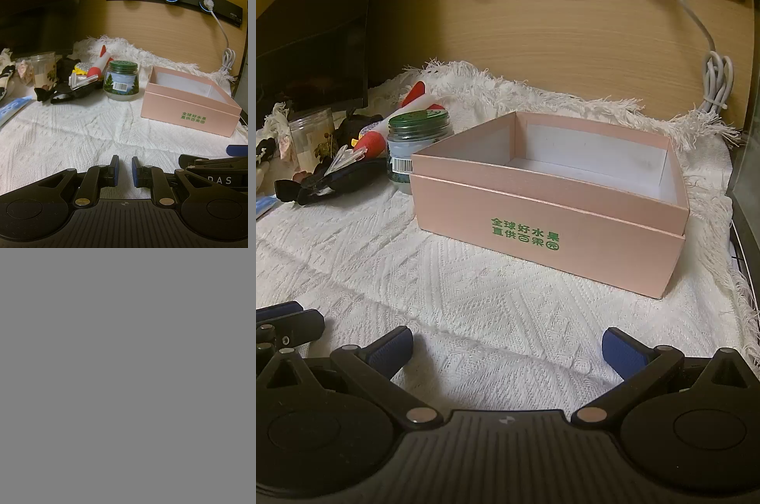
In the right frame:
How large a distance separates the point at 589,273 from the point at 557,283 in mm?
21

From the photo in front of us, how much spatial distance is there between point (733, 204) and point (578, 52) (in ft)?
0.923

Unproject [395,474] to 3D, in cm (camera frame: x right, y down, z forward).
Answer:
(-1.9, 3.7, 3.5)

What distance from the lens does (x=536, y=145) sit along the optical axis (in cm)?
33.8

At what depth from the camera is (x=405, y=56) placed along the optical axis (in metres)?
0.424

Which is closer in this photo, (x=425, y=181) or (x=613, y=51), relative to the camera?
(x=425, y=181)

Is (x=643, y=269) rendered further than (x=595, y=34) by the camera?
No

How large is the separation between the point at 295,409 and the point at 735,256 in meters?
0.280

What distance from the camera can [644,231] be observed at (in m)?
0.145

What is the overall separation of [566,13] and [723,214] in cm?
33.2

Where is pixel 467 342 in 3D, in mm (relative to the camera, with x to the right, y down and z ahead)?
(-21, 47, 144)

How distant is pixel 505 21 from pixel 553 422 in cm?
47.7

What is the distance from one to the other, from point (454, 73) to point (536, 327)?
0.399m

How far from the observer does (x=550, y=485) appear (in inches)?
1.37

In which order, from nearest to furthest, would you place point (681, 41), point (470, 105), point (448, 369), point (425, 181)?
point (448, 369) < point (425, 181) < point (681, 41) < point (470, 105)

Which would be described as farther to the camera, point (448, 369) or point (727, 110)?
point (727, 110)

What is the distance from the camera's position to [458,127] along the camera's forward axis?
1.302ft

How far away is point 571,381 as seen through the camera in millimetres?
124

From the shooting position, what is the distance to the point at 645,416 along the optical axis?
1.94 inches

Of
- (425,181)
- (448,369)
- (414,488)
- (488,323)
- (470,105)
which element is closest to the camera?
(414,488)

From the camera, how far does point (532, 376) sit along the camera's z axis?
12.8 centimetres

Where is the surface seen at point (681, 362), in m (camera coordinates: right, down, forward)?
(0.053, 0.034, 0.072)

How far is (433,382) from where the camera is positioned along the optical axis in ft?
0.409
